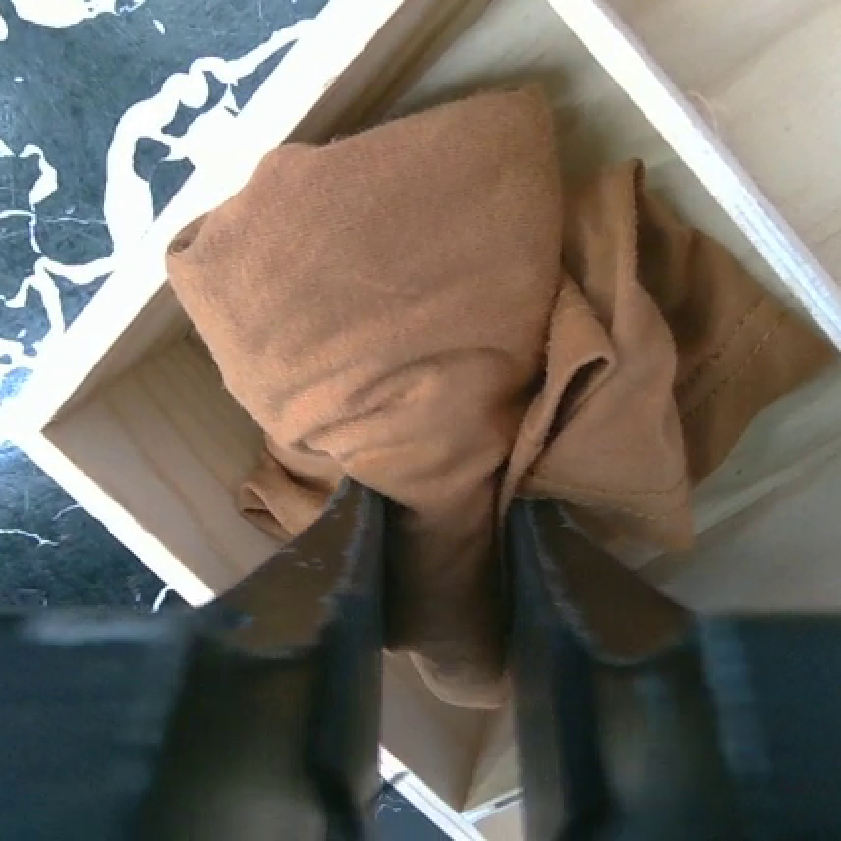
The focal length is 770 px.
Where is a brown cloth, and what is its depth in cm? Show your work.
Pixel: (452, 335)
Edges: (259, 166), (662, 547)
Span in pixels = sqrt((662 - 259)^2 + (547 - 166)^2) = 555 px
True span: about 8.3 cm
Distance from the camera = focal length * true span / span in pixels = 770 * 8.3 / 555 = 11.5 cm
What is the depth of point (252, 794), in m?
0.06
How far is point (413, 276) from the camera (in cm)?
10.6
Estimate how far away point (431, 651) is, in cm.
12.6
